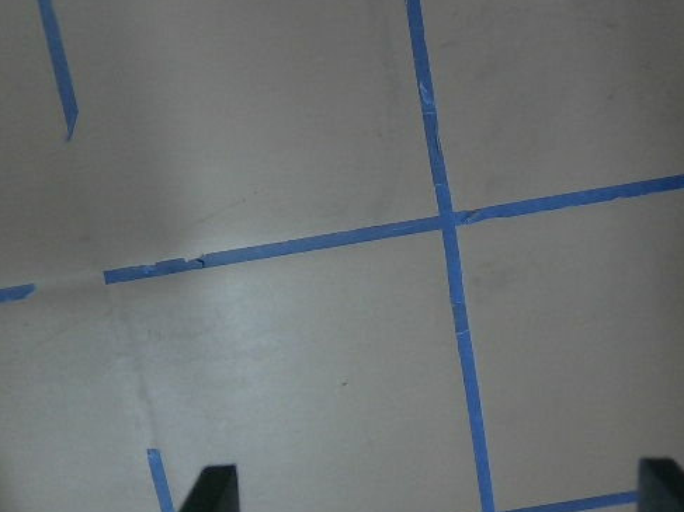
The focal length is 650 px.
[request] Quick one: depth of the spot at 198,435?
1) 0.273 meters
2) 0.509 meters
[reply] 2) 0.509 meters
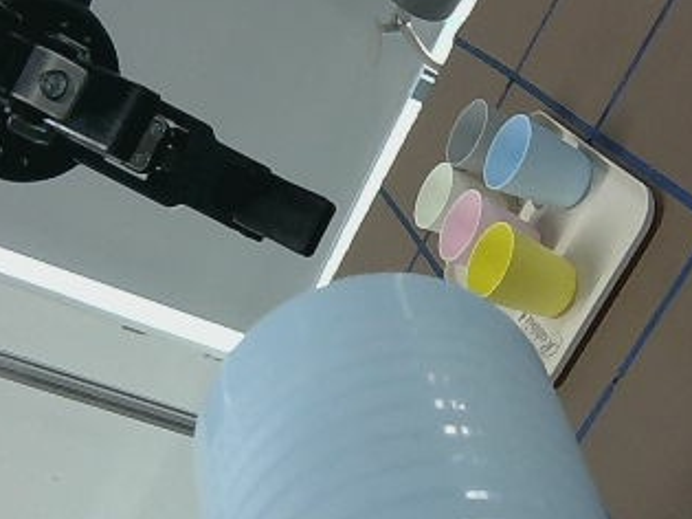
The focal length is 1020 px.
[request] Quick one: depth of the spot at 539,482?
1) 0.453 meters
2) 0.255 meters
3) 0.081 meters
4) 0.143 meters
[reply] 4) 0.143 meters
